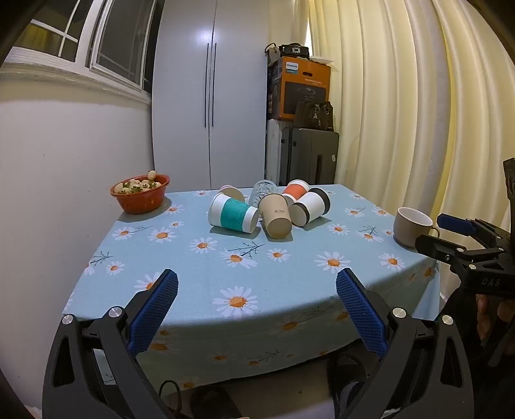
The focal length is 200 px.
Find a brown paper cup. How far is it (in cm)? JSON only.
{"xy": [275, 215], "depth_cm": 38.6}
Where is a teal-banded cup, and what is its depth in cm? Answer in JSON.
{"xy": [232, 214], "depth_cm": 39.7}
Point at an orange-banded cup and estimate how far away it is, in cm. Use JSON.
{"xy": [295, 190], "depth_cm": 50.9}
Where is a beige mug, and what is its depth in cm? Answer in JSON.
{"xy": [412, 225], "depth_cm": 33.6}
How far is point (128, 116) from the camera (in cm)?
96.9
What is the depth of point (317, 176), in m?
1.415
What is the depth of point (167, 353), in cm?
22.6
